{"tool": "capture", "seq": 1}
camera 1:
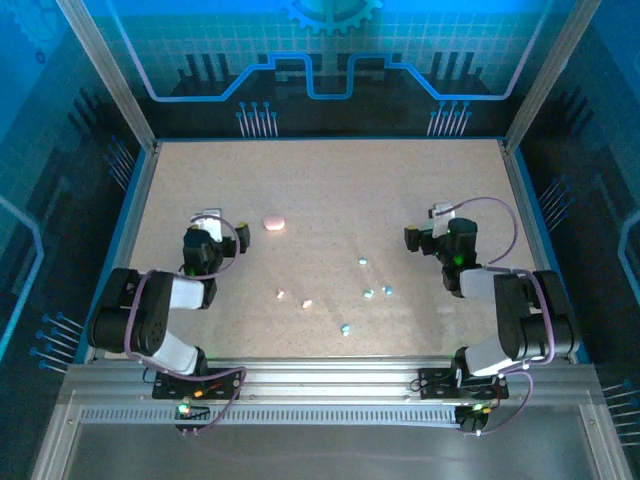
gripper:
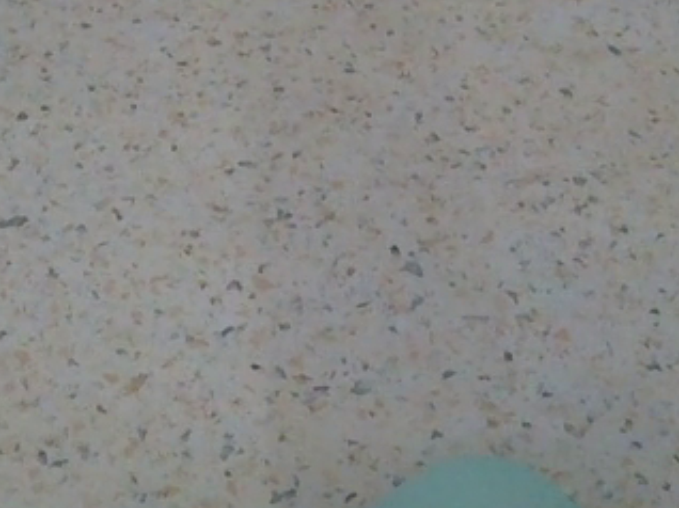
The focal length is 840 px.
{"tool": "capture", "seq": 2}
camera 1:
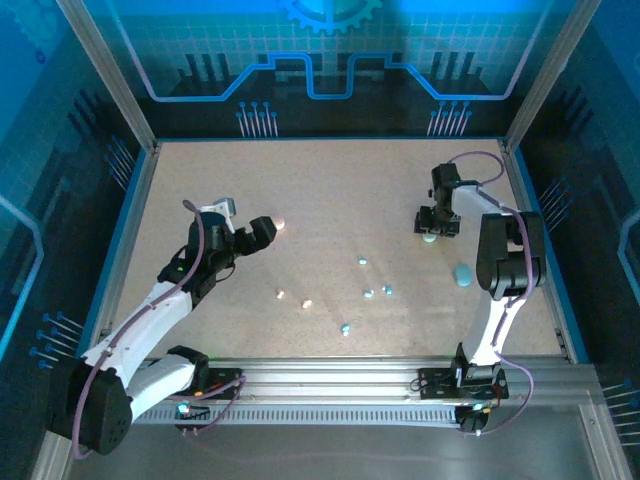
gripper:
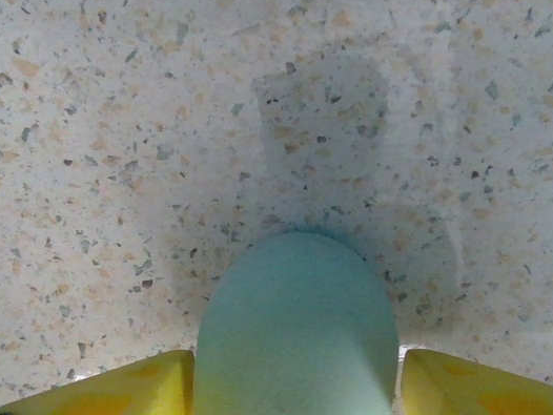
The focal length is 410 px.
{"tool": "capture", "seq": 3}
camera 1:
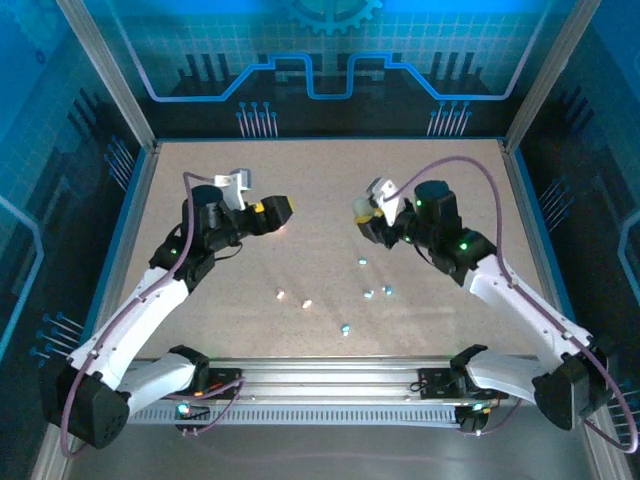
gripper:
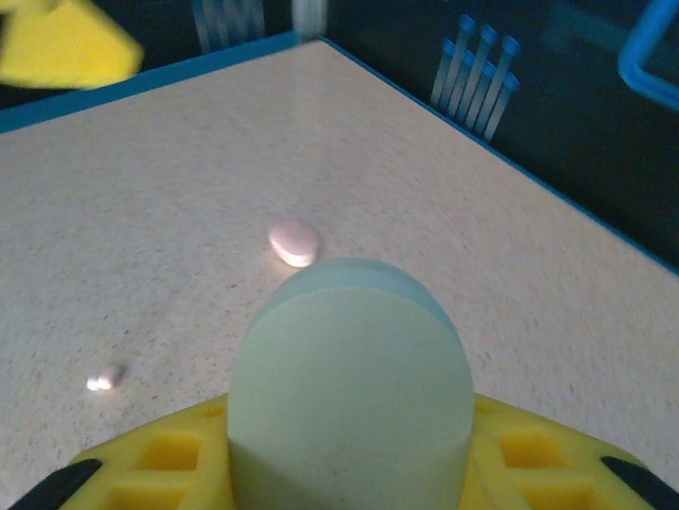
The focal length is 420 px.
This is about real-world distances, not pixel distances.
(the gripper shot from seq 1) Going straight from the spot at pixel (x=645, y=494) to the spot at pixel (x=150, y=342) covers 112 mm.
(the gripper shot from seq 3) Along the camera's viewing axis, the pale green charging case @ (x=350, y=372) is 69 mm out.
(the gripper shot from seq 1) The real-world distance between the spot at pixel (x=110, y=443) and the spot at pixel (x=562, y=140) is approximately 143 mm.
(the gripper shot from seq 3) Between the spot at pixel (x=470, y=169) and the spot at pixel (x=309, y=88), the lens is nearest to the spot at pixel (x=470, y=169).
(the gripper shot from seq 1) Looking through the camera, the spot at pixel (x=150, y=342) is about 190 mm away.
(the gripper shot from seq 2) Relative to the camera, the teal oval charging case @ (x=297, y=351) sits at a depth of 75 mm.
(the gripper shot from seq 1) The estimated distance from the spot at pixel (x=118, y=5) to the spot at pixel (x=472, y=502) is 194 mm.
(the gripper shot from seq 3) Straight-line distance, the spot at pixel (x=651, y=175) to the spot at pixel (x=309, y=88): 484 mm.
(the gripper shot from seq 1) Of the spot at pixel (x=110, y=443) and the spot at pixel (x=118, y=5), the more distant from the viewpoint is the spot at pixel (x=118, y=5).
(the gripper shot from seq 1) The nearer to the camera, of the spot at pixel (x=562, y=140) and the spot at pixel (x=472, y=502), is the spot at pixel (x=472, y=502).
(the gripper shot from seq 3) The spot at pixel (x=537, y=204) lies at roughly 526 mm from the camera.
